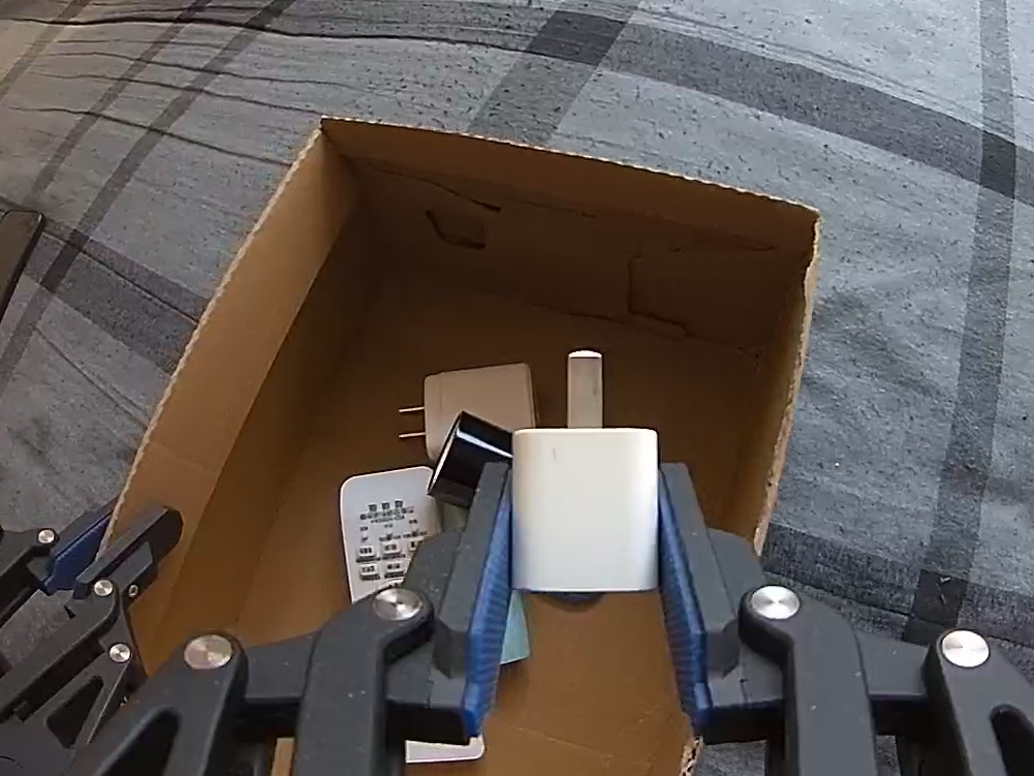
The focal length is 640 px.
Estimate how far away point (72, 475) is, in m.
0.294
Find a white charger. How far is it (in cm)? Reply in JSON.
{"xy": [588, 513], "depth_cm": 10.2}
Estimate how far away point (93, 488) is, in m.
0.290
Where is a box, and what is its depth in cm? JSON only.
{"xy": [567, 166], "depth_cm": 23.7}
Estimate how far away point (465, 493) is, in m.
0.238
